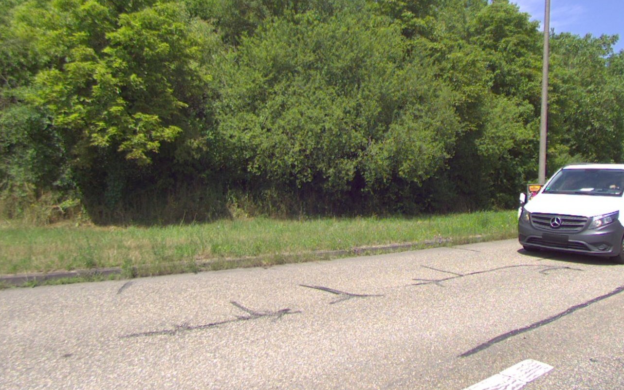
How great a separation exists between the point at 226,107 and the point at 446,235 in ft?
29.6

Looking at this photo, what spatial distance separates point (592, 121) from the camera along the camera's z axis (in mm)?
32047

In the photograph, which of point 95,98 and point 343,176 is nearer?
point 95,98

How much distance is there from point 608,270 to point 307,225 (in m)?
6.66

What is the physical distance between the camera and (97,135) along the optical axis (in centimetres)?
1122

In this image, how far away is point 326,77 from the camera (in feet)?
49.0

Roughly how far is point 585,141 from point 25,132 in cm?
2955

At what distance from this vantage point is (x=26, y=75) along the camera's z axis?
13.0 metres

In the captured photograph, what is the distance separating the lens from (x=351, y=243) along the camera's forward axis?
926 cm

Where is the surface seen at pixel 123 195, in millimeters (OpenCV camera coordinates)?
(-5617, 18, 14368)

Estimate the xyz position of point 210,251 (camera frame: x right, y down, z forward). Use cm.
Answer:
(-166, 89, 788)

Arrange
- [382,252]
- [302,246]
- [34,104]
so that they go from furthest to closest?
[34,104]
[382,252]
[302,246]

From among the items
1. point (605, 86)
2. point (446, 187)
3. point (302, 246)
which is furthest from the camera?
point (605, 86)

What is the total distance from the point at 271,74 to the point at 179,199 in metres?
4.56

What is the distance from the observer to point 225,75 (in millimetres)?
15400

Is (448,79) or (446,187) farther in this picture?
(446,187)

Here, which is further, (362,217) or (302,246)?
(362,217)

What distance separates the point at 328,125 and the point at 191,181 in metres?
4.74

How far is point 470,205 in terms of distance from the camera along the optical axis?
2115 cm

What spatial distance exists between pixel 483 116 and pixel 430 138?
5.91m

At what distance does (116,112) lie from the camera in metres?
11.0

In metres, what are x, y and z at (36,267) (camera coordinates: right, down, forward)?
(-3.77, 0.95, 6.64)

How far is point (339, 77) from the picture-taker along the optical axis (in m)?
15.6
